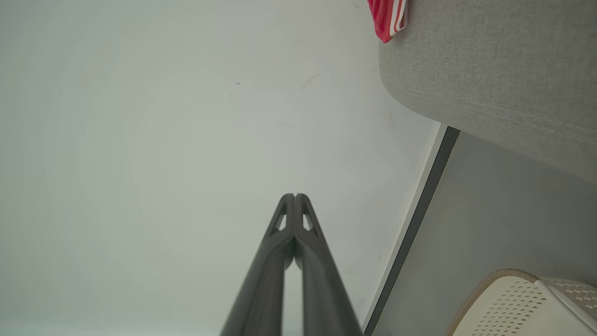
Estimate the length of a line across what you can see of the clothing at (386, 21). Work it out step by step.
Physical size ≈ 3.7 cm
Opposite edges: (373, 21), (405, 21)
Size in pixels = 405 - 373 = 32 px
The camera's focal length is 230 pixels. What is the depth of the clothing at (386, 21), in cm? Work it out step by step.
Distance from the camera = focal length · physical size / size in pixels = 230 · 3.7 / 32 = 26.6 cm
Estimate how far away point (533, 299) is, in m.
0.362
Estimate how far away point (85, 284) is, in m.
0.797
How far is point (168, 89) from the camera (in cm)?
52.6
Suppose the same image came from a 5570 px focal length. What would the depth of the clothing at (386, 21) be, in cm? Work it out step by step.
Distance from the camera = focal length · physical size / size in pixels = 5570 · 3.7 / 32 = 644.0 cm
